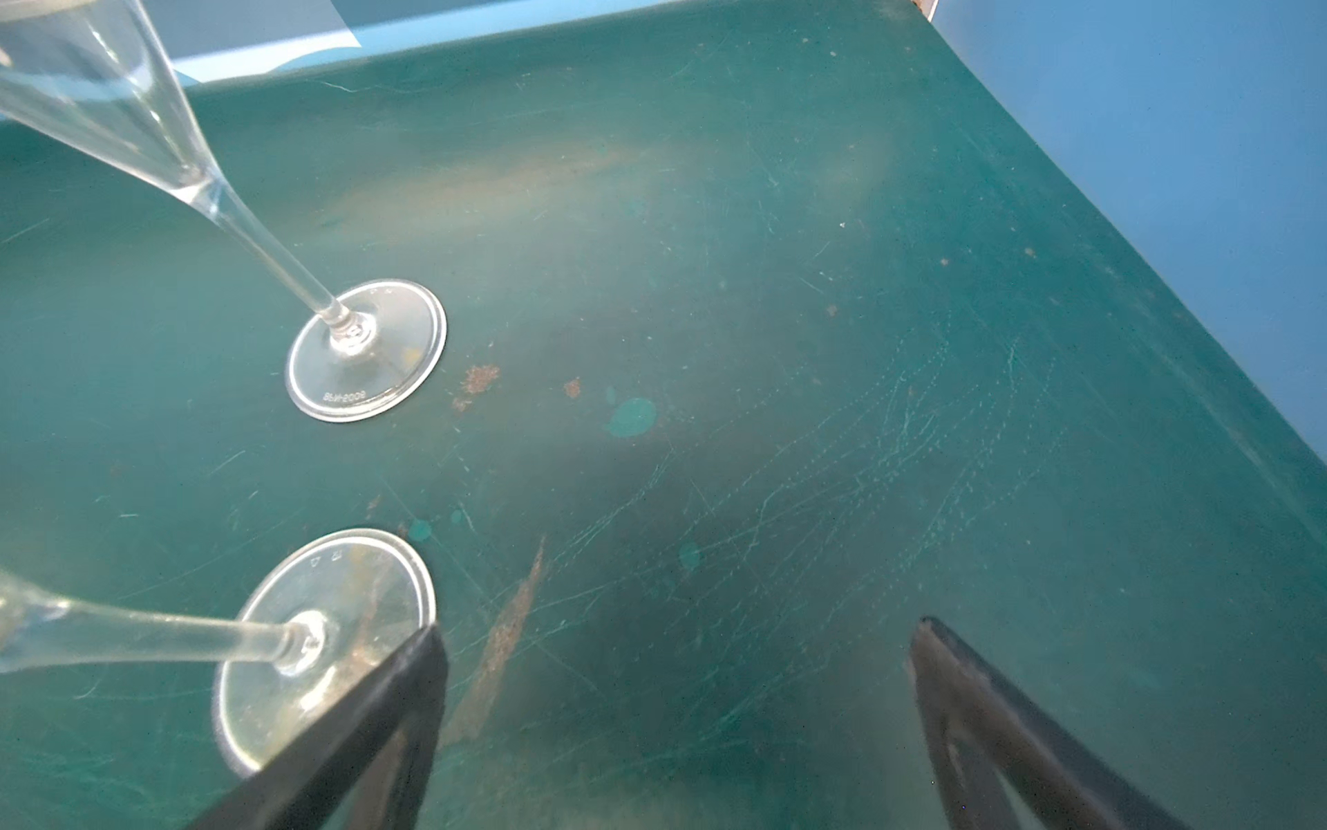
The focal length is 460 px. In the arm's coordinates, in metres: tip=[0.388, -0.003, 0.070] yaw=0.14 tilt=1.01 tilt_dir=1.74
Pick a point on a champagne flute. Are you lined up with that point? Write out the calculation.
Champagne flute: pixel (316, 631)
Where the gripper would land if lowered straight down: (672, 655)
Error right in the image ≈ -0.116 m
Error up in the image ≈ 0.008 m
Image right, in the arm's axes = (cos(yaw), sin(yaw)) = (cos(0.14), sin(0.14)) = (0.990, 0.140)
Image up, in the arm's axes = (-sin(yaw), cos(yaw)) = (-0.140, 0.990)
Move = error right × image right + error up × image up = -0.116 × (0.990, 0.140) + 0.008 × (-0.140, 0.990) = (-0.116, -0.008) m
New position = tip + move = (0.388, -0.003) + (-0.116, -0.008) = (0.272, -0.011) m
Distance to move = √((-0.116)² + (-0.008)²) = 0.116 m
Lined up (within 0.02 m)? 0.116 ≥ 0.02, so no
